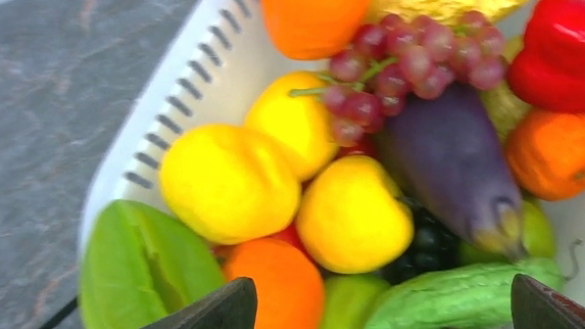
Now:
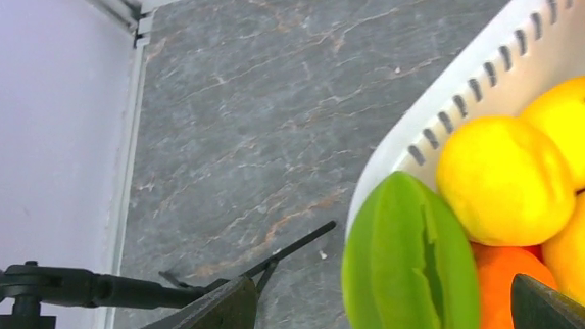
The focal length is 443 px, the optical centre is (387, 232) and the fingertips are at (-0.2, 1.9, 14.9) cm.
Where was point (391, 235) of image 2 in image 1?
[115, 263]
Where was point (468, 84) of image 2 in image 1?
[168, 102]
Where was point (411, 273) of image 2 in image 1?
[140, 292]
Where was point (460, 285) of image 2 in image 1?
[203, 288]
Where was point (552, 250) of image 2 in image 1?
[304, 231]
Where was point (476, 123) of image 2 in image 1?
[187, 135]
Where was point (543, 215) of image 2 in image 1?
[266, 203]
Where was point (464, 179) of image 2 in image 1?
[181, 191]
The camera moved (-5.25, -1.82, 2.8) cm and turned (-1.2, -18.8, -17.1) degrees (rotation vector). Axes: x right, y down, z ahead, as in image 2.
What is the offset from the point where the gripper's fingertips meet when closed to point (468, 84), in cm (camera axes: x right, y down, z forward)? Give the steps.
In image 1: (168, 102)
Lens distortion: small
With the camera's turn undone = (168, 102) rotated by (1.2, 18.8, 17.1) degrees = (370, 69)
Shift in x = 370 − 468 = -98 px
Pixels from centre = 370 − 387 = -17 px
Depth = (focal length × move right − pixels from centre × move ahead) ÷ shift = (443 × (-5.25) − (-17) × 2.8) ÷ (-98) = (-2325.75 − (-47.6)) ÷ (-98) = -2278.15 ÷ (-98) = 23.2 cm
Right of the camera = (x − centre x) × depth ÷ focal length = (468 − 387) × 23.2 ÷ 443 = 4.2 cm
Down from the camera = (y − centre y) × depth ÷ focal length = (84 − 232) × 23.2 ÷ 443 = -7.8 cm
Offset = (right, down, depth) − fingertips = (4.2, -7.8, 23.2) − (-0.2, 1.9, 14.9) = (4.4, -9.7, 8.3) cm
Would the fingertips close on that exact spot? no
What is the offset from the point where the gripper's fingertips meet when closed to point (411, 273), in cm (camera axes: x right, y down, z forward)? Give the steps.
In image 1: (140, 292)
Lens distortion: small
With the camera's turn undone = (140, 292) rotated by (1.2, 18.8, 17.1) degrees = (300, 230)
Shift in x = 300 − 411 = -111 px
Pixels from centre = 300 − 387 = -87 px
Depth = (focal length × move right − pixels from centre × move ahead) ÷ shift = (443 × (-5.25) − (-87) × 2.8) ÷ (-111) = (-2325.75 − (-243.6)) ÷ (-111) = -2082.15 ÷ (-111) = 18.8 cm
Right of the camera = (x − centre x) × depth ÷ focal length = (411 − 387) × 18.8 ÷ 443 = 1.0 cm
Down from the camera = (y − centre y) × depth ÷ focal length = (273 − 232) × 18.8 ÷ 443 = 1.7 cm
Offset = (right, down, depth) − fingertips = (1.0, 1.7, 18.8) − (-0.2, 1.9, 14.9) = (1.2, -0.2, 3.9) cm
Would the fingertips close on that exact spot? no
